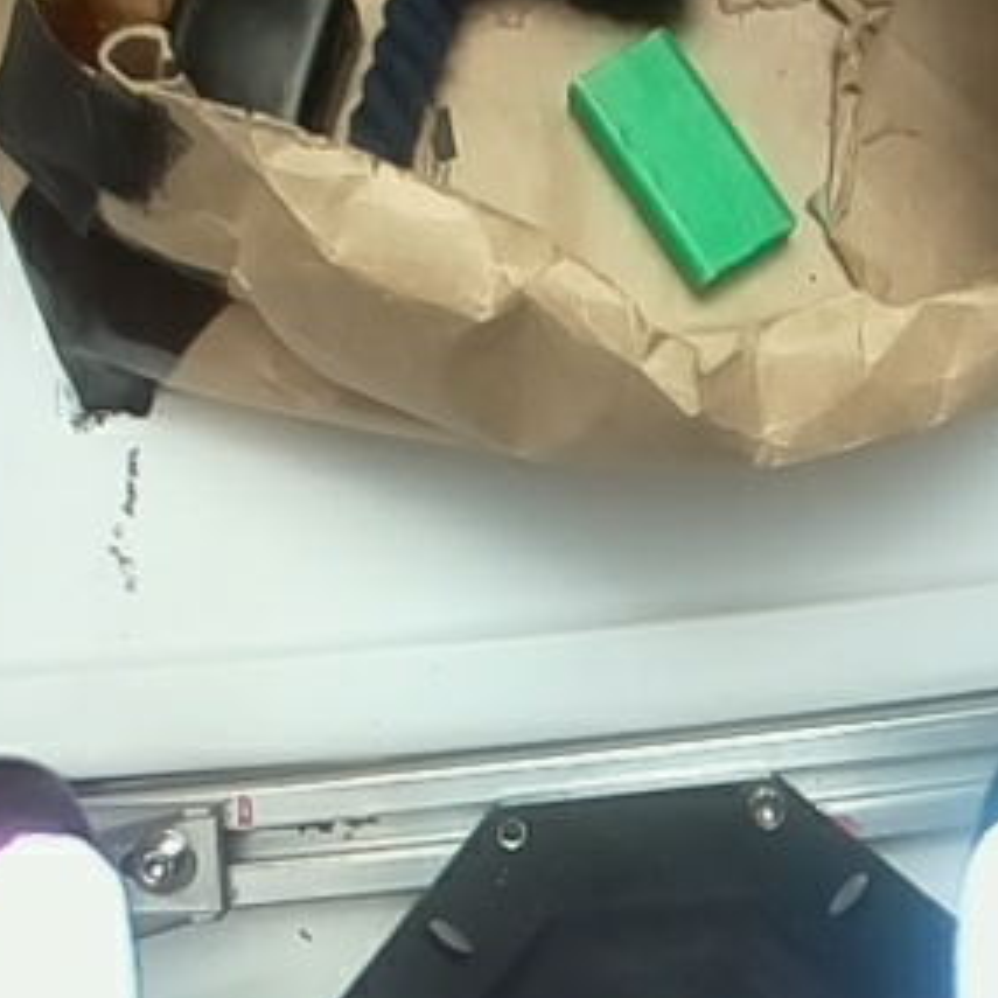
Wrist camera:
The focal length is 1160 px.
* **the green block physical width (millimetres):** 32
* **the green block major axis length (millimetres):** 63
* **foreground pick, the metal rail vs the crumpled brown paper basin:** crumpled brown paper basin
